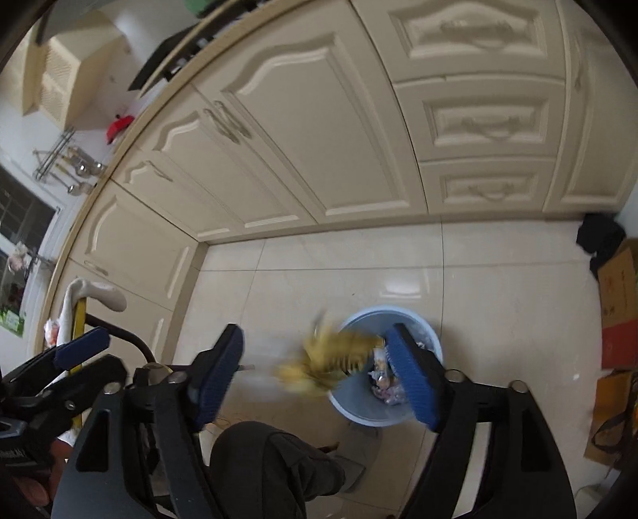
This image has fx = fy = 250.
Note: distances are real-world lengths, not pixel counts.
### Give me the direct distance from the spot at column 229, row 91 to the spot at column 184, row 283.
Around 108.8 cm.

### Give the range difference of the spot at column 274, row 361 relative to the spot at column 184, row 385.
It's 79.0 cm deeper.

### What is the distance between the camera and the spot at column 193, row 173?
Estimated at 75.6 cm.

### distance from camera to the spot at column 184, row 283?
Roughly 124.5 cm.

### The spot at column 129, row 157 or the spot at column 229, row 91: which one is farther away from the camera?
My answer is the spot at column 129, row 157.

### If you measured straight from the spot at column 184, row 385 to the spot at column 193, row 173 with a ruler, what would you get?
Straight line: 86.2 cm.

### quick q: the spot at column 163, row 242 under 50 cm from the cam?
no

